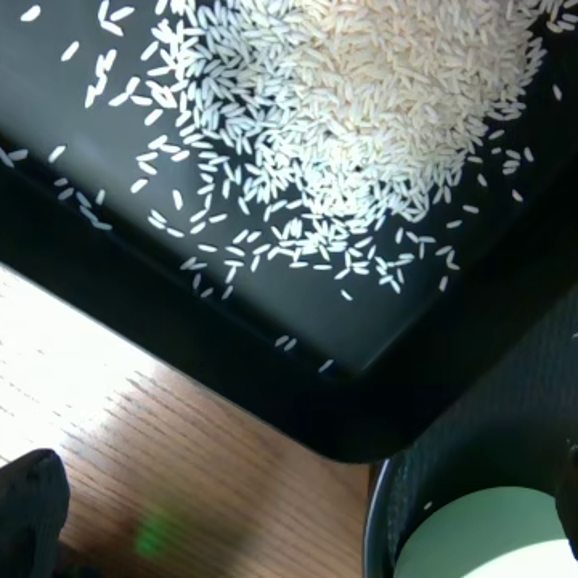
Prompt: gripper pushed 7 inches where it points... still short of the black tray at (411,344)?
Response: No

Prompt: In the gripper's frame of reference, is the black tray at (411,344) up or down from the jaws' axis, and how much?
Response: Down by 1.6 inches

